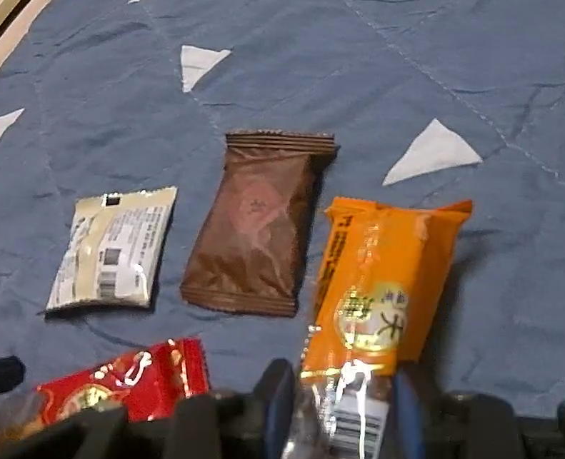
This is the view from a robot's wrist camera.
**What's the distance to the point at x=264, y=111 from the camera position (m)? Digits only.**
0.284

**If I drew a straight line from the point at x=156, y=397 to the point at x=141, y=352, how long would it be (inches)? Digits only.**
0.8

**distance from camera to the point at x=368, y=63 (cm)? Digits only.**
27.3

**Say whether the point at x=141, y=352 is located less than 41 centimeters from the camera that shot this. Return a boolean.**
true

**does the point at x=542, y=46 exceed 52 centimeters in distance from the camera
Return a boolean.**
false

